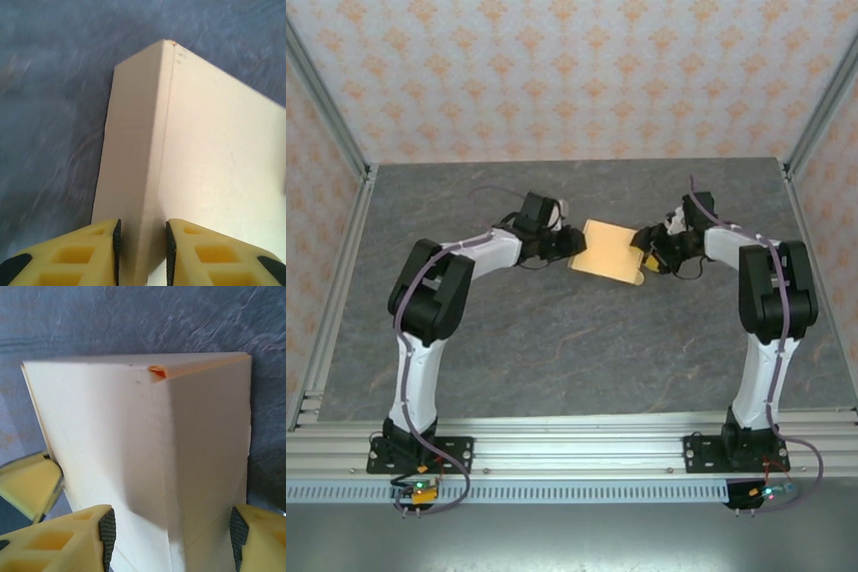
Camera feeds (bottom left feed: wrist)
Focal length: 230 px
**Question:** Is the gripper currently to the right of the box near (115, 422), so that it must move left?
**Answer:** Yes.

